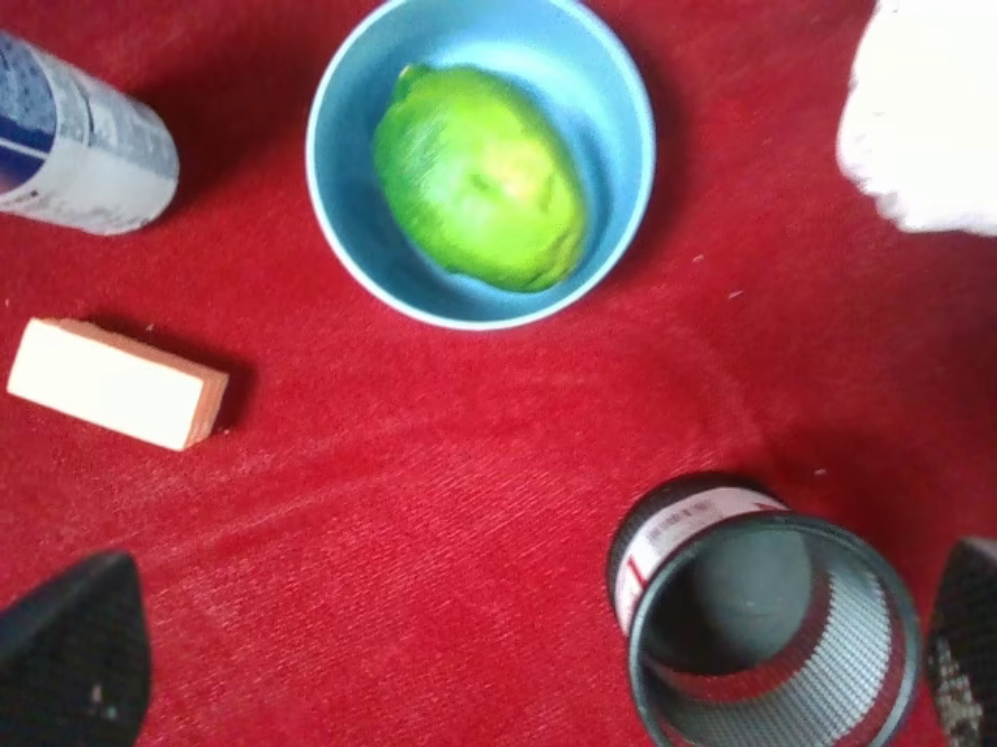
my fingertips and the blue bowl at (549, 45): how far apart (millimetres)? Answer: Around 259 millimetres.
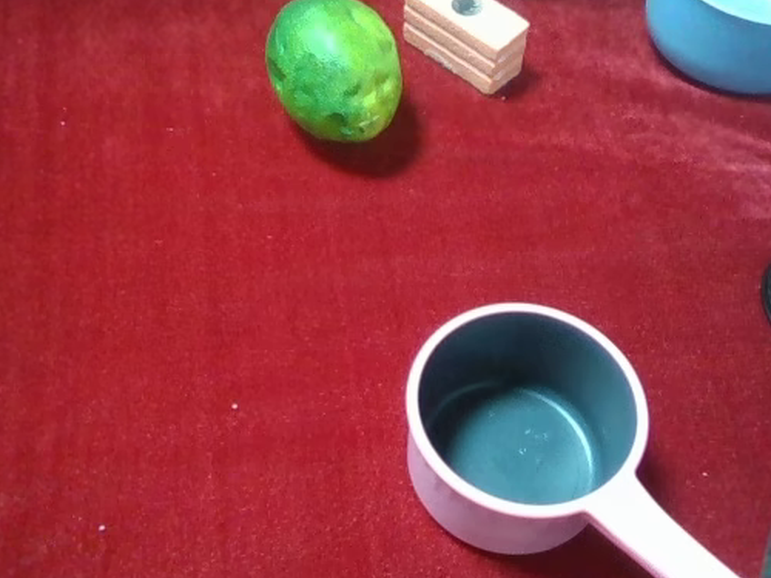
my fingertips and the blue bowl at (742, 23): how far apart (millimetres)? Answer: Around 424 millimetres.
